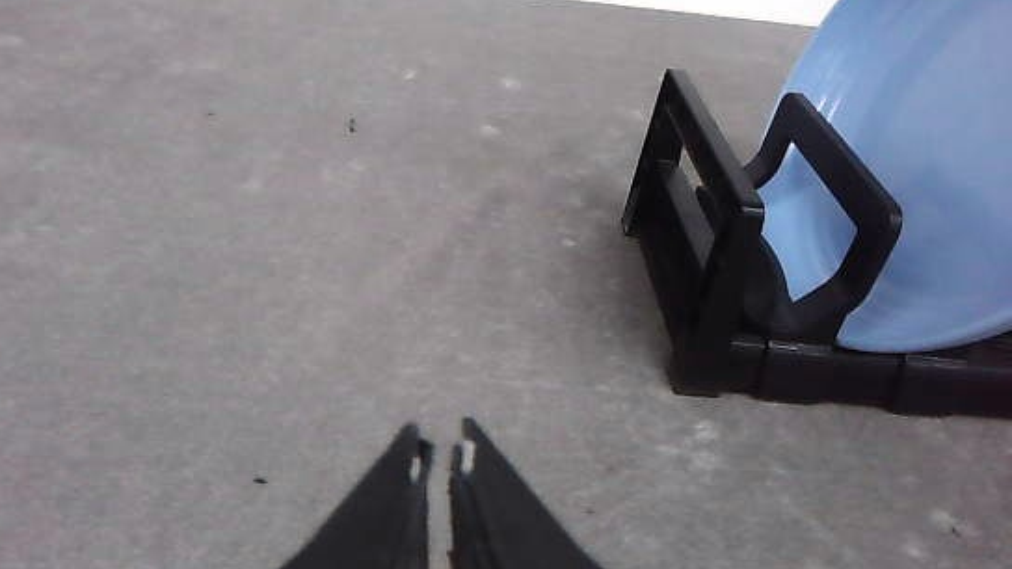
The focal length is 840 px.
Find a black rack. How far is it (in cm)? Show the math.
Pixel: (745, 339)
Opposite edges: (809, 402), (834, 130)
Size in the image = sqrt((834 - 809)**2 + (402 - 130)**2) = 273 px
Physical size ~ 10.5 cm
Distance from the camera = focal length * physical size / size in the image = 840 * 10.5 / 273 = 32.3 cm
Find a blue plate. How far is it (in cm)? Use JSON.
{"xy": [906, 66], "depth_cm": 36.5}
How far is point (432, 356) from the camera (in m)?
0.313
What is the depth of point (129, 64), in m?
0.501
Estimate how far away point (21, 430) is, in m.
0.262
